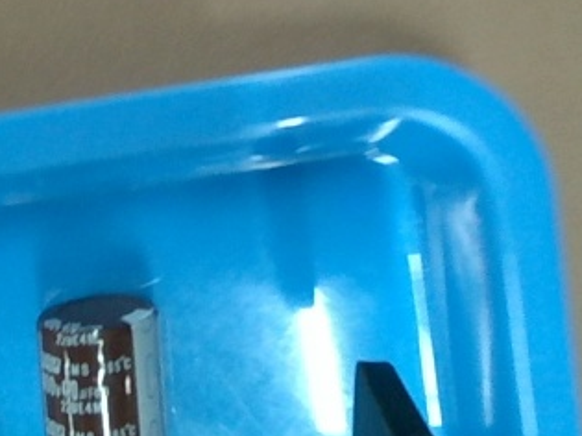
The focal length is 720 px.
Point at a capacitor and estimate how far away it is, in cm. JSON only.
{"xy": [97, 411], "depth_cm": 16.4}
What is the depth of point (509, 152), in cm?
15.5
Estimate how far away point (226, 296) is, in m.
0.189
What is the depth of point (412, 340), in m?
0.189
